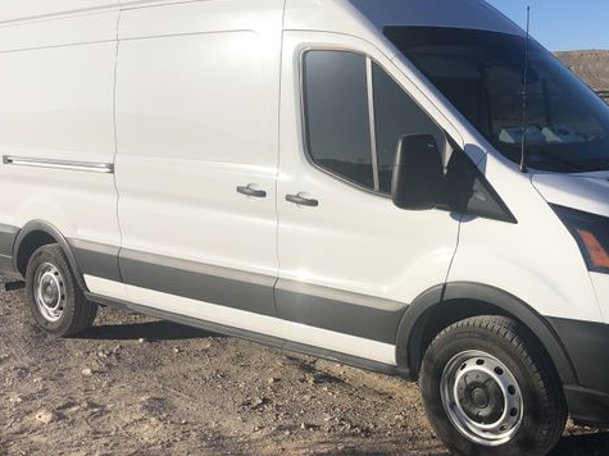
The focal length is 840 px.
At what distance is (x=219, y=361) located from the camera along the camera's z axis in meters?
6.15

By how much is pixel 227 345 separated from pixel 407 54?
2.96 meters

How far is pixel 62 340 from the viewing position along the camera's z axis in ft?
22.4

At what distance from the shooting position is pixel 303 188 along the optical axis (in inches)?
191

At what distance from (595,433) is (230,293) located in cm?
235

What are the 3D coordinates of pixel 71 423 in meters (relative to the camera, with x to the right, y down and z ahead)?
(-1.36, 1.14, 5.04)

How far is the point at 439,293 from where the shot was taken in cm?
430

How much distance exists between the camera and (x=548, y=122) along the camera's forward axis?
4.65 metres

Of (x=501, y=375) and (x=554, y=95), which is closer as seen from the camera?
(x=501, y=375)

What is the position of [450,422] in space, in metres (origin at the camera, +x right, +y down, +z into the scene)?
(0.75, 1.00, 4.32)

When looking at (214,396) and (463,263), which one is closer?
(463,263)

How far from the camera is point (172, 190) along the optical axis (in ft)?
18.6

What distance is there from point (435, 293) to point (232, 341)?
2701mm

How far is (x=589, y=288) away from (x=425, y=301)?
886 millimetres

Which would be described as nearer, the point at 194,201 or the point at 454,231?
the point at 454,231

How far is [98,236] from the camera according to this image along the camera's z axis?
6.33 m

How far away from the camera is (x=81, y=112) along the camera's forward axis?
6.35 metres

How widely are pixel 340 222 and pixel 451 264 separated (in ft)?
2.48

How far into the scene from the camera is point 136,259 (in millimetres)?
5989

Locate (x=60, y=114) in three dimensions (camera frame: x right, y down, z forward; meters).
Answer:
(-1.86, -0.87, 6.53)

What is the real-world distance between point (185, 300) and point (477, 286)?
7.59 feet
